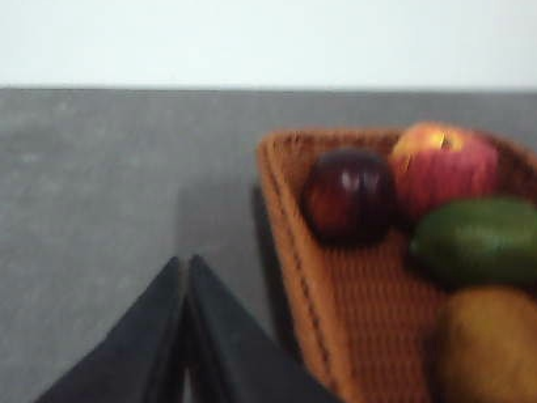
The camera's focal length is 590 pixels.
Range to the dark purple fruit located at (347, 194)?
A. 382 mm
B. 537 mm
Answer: A
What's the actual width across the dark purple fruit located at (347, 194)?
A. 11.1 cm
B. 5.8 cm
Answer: B
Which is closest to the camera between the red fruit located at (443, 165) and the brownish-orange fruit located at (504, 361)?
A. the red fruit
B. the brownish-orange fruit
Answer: B
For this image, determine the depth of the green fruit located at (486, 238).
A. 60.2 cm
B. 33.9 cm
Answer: B
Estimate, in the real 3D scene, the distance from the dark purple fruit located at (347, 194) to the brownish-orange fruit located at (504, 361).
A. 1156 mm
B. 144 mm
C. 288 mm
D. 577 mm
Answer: B
